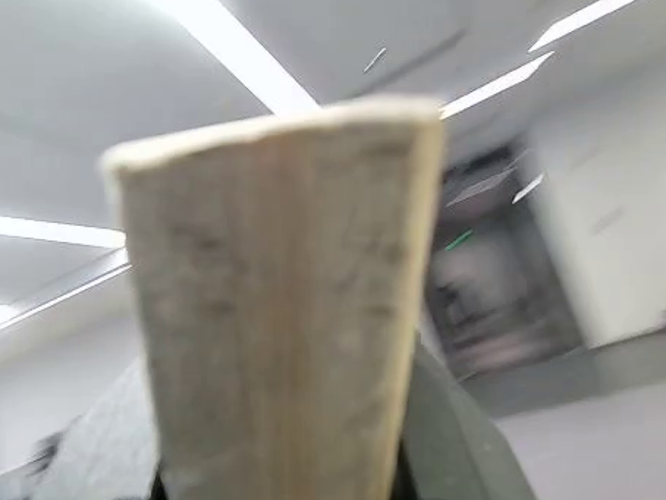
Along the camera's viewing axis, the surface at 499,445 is seventy-one millimetres out.
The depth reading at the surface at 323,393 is sixty-one millimetres.
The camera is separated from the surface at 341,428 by sixty-two millimetres.
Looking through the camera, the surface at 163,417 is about sixty millimetres away.
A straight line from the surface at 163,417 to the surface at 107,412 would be sixteen millimetres long.
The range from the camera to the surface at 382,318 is sixty-one millimetres.
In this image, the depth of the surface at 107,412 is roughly sixty-nine millimetres.
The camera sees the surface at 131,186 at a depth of fifty-three millimetres.
